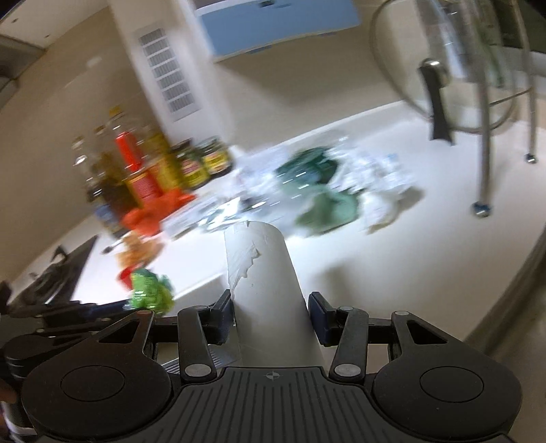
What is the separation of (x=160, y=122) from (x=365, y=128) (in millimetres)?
522

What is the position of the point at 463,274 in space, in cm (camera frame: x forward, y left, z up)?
(19.6, -19.0, -3.6)

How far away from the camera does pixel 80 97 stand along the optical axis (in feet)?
1.84

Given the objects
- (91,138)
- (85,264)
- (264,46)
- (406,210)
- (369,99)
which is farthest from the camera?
(91,138)

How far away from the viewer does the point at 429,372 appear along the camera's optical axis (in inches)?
1.97

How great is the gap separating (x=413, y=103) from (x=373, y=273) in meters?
0.50

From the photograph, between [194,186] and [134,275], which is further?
[194,186]

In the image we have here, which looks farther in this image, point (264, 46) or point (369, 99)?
point (369, 99)

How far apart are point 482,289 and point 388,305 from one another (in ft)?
0.32

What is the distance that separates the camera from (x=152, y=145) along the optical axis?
53.6 cm

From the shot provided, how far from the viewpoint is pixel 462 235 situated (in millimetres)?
230

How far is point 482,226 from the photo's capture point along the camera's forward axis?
0.737 ft

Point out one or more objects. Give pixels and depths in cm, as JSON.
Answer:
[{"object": "tube", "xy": [263, 273], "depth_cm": 13.2}, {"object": "lid", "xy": [440, 68], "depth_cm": 30.7}, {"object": "bottles", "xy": [137, 170], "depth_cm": 52.0}, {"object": "wrapper", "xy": [150, 290], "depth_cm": 22.0}, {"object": "bench", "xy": [410, 245], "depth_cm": 25.2}]

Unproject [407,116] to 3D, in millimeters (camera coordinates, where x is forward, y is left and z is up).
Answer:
(536, -356, 308)

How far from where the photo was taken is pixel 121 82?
0.59 metres

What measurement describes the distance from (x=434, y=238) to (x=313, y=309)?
21.0cm

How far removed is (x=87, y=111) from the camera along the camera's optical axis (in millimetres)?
595

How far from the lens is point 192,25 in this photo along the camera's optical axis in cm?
31.9
